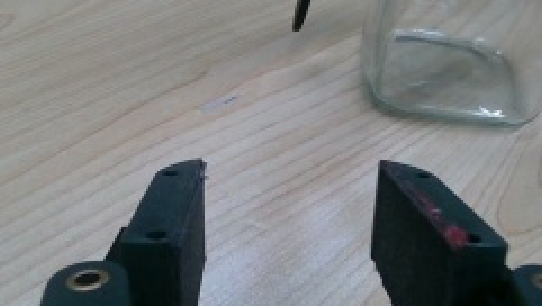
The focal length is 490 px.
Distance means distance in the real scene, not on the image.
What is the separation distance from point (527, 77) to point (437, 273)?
137 millimetres

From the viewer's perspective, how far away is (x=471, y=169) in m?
0.186

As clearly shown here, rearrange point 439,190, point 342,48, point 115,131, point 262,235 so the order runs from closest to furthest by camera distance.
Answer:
point 439,190 < point 262,235 < point 115,131 < point 342,48

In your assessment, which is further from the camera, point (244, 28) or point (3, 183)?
point (244, 28)

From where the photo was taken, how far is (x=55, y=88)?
0.647 ft

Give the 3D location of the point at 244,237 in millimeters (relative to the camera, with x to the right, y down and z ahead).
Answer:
(-9, 27, 155)

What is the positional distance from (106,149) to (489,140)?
149 mm

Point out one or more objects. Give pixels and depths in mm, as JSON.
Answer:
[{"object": "jar", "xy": [489, 28], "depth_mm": 174}]

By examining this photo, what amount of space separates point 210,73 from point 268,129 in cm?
4.2

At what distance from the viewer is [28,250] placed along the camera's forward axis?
143 millimetres

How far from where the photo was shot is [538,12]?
16.8 cm

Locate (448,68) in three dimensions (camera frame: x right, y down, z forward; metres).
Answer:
(0.066, -0.031, 0.187)

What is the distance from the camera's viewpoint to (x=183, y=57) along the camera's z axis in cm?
22.0

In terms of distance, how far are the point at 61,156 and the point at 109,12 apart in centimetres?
10.1

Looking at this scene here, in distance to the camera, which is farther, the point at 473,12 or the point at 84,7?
the point at 84,7

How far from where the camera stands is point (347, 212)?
0.166 meters

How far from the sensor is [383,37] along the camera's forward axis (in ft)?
0.622

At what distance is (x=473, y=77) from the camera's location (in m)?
0.188
